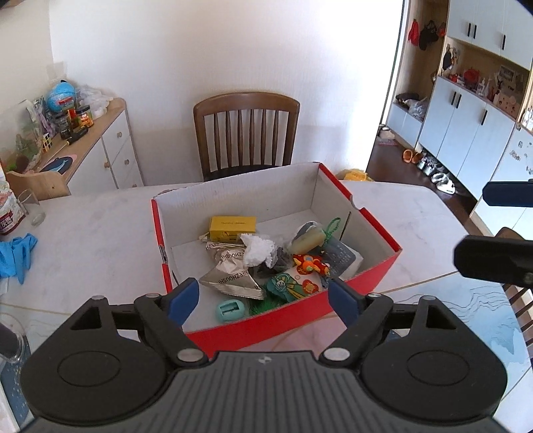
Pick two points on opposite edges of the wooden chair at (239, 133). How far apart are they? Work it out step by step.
True size ≈ 44.2 cm
Opposite edges: (196, 140), (297, 125)
Size in pixels = sqrt((297 - 196)^2 + (140 - 125)^2) = 102 px
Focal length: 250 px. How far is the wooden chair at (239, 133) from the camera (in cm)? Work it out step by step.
Distance from the camera = focal length * true size / size in pixels = 250 * 44.2 / 102 = 108.3 cm
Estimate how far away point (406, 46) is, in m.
1.978
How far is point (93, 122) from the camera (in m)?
0.770
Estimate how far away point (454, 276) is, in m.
0.375
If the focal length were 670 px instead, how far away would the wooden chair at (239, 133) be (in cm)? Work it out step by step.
Distance from the camera = focal length * true size / size in pixels = 670 * 44.2 / 102 = 290.3 cm
